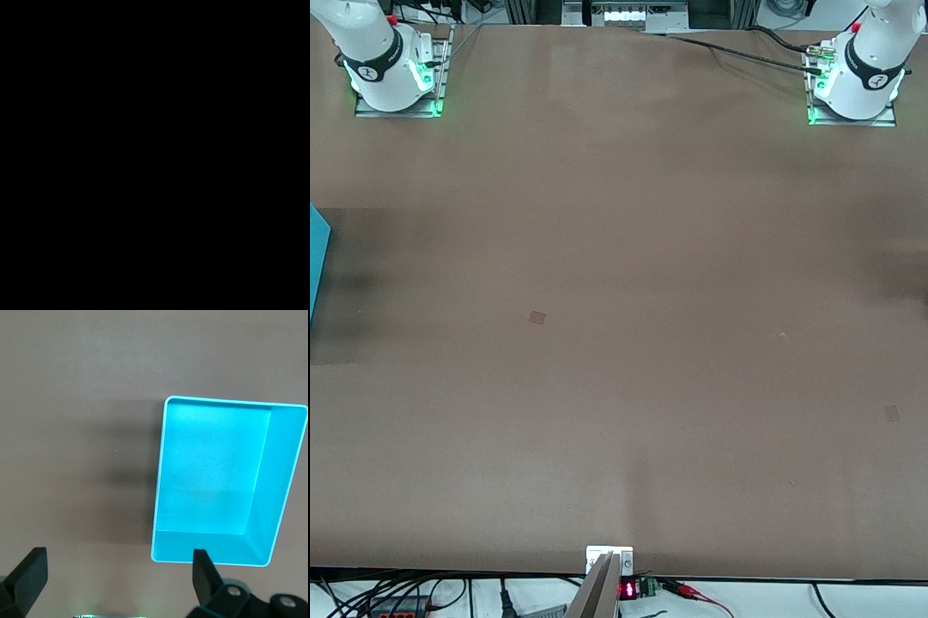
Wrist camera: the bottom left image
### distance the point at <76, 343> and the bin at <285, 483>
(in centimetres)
46.8

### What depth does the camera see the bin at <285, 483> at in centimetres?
46.9

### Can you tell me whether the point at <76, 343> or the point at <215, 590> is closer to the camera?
point at <215, 590>

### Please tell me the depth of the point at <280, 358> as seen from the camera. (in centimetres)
49.1

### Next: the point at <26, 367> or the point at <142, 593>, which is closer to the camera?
point at <26, 367>

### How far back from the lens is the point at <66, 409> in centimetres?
49.1

